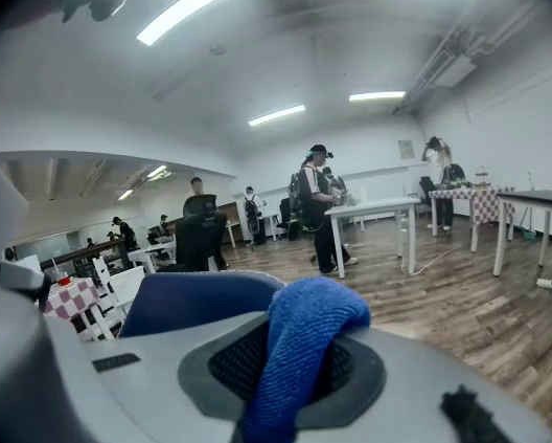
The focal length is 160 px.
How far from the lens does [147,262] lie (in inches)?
73.41

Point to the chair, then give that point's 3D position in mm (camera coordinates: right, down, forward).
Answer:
[197,297], at (-98, 92, 171)

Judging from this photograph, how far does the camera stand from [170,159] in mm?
2604

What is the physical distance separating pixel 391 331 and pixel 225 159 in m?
4.902

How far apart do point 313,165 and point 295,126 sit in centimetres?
332.8

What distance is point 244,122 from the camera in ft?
12.798

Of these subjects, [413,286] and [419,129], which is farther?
[419,129]

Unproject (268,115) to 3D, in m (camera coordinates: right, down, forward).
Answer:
(-0.195, -2.260, 3.071)

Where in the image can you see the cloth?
(301,355)

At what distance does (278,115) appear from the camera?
3.095 m

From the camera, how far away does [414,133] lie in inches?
132.28

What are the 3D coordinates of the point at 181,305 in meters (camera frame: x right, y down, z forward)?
(-0.126, 0.107, 0.175)

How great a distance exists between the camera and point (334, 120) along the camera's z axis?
4012mm

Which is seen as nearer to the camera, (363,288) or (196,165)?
(363,288)

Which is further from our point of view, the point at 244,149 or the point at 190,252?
the point at 244,149

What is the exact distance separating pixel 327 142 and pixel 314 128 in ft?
1.954

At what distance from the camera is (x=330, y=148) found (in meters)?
4.176

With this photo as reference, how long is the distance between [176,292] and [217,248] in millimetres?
1402

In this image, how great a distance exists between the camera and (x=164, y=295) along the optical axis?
190 millimetres
